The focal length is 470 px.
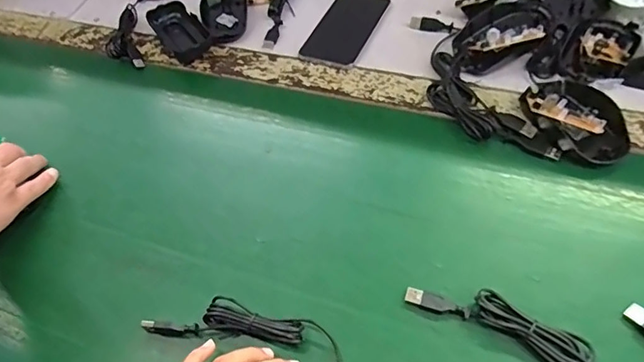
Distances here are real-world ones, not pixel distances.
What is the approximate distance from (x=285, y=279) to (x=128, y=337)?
148mm

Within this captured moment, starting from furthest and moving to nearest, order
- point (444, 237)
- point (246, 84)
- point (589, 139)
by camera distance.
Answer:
point (246, 84) > point (589, 139) > point (444, 237)

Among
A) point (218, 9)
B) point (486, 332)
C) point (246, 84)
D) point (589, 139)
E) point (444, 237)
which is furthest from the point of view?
point (218, 9)

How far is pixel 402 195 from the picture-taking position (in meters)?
0.45

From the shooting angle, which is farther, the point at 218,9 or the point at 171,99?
the point at 218,9

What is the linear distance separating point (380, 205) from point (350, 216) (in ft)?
0.10

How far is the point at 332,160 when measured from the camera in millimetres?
472

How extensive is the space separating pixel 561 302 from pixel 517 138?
162 mm

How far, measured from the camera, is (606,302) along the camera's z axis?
1.292 ft

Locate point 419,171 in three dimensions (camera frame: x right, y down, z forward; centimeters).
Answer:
(9.0, -0.8, 46.1)

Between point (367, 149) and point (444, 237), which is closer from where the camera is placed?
point (444, 237)

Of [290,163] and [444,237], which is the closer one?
[444,237]

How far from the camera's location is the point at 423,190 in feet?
1.47

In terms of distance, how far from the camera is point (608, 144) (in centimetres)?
46.8

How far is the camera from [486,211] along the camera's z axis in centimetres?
43.6

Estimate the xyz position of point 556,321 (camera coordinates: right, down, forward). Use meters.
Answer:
(0.177, 0.109, 0.383)

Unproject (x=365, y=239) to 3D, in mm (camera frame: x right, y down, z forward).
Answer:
(37, 52, 424)

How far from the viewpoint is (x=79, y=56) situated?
0.61m

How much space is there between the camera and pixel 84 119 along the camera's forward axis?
0.63 meters

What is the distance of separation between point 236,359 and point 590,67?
18.34 inches

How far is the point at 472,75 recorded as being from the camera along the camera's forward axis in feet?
1.77

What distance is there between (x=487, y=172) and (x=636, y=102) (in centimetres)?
17.4

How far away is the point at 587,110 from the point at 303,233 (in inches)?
11.68
